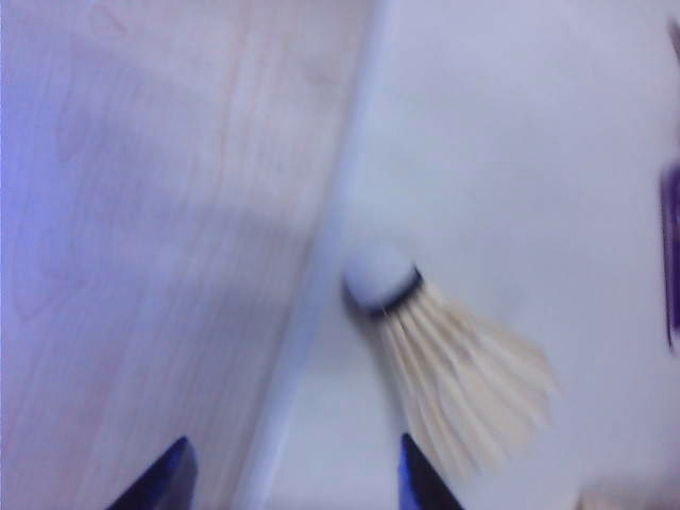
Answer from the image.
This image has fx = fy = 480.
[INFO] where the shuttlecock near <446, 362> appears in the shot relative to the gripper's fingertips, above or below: Above.
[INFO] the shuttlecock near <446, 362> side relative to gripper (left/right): Right.
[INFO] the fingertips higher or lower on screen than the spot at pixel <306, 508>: Higher.
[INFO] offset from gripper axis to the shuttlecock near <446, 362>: Right by 4.4 cm, down by 4.5 cm.
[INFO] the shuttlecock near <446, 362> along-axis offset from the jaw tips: 6.9 cm.
